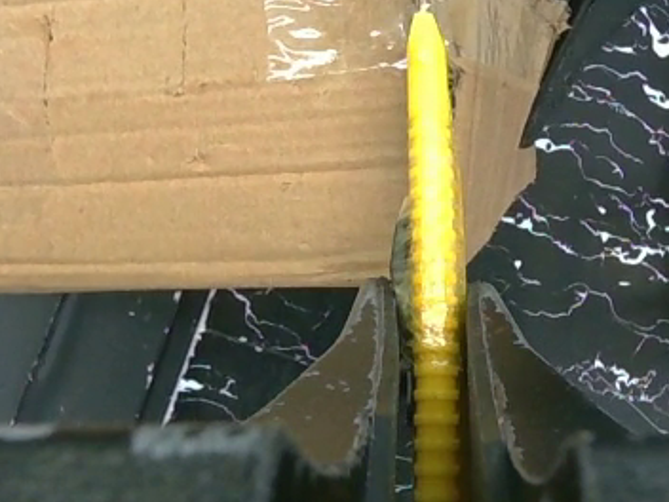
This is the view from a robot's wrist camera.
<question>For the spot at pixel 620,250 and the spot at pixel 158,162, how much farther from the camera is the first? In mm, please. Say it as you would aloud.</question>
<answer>Three hundred seventy-two millimetres</answer>
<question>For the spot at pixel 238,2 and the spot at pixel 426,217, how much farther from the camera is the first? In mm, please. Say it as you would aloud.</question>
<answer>Forty millimetres</answer>
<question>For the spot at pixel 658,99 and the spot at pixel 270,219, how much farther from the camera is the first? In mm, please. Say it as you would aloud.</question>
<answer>Four hundred thirteen millimetres</answer>
